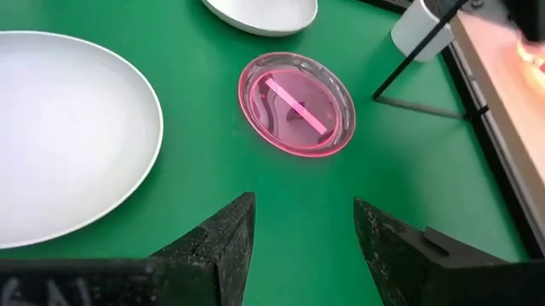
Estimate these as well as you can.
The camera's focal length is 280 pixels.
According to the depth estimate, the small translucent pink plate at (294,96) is 35.3 cm from the camera.
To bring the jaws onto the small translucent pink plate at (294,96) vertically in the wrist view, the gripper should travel 0.1 cm up.
